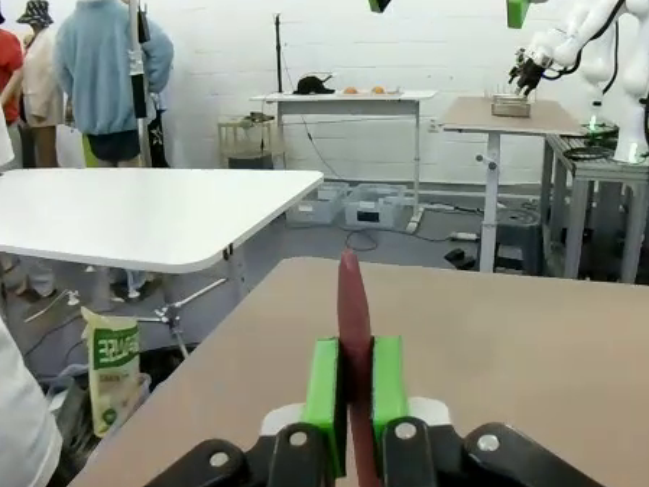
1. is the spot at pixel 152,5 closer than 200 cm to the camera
no
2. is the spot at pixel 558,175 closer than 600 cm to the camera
yes
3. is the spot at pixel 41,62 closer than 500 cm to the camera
yes
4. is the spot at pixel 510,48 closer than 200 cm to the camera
no
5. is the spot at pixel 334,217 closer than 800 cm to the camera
yes
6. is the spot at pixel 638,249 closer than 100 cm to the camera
no
